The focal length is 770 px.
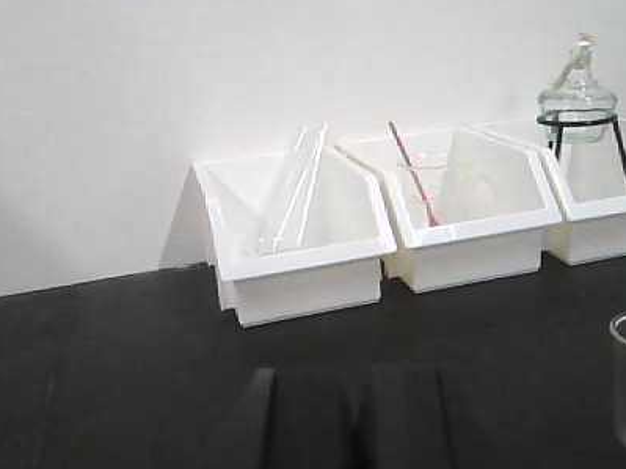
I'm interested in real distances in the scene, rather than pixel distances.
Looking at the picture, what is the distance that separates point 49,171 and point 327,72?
31.2 centimetres

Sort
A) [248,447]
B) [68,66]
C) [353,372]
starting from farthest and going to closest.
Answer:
[68,66] > [353,372] > [248,447]

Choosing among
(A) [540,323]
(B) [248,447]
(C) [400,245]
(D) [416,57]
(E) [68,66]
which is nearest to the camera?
(B) [248,447]

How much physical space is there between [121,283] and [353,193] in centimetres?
27.6

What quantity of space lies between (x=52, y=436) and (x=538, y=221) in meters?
0.443

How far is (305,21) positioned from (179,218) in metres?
0.256

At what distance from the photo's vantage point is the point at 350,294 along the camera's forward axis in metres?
0.697

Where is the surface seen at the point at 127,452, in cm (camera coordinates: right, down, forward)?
(-11.8, 14.0, 50.9)

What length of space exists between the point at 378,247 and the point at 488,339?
127mm

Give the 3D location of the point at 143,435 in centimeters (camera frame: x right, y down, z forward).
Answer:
(-11.3, 13.5, 52.9)

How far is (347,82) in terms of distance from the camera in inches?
34.02

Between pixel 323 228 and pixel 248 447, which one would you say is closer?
pixel 248 447

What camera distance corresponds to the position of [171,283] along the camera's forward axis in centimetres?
81.8

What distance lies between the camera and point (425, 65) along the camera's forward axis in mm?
880

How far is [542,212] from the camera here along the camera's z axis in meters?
0.708

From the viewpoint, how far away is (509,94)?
912 millimetres

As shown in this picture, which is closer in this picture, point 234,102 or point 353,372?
point 353,372

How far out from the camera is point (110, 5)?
2.589ft

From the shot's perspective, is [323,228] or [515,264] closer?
[515,264]

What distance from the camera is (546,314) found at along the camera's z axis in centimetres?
64.1

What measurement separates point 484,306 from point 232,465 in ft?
1.975

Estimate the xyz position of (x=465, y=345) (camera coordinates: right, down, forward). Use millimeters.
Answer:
(119, 87, 602)

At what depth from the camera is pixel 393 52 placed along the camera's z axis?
867 millimetres
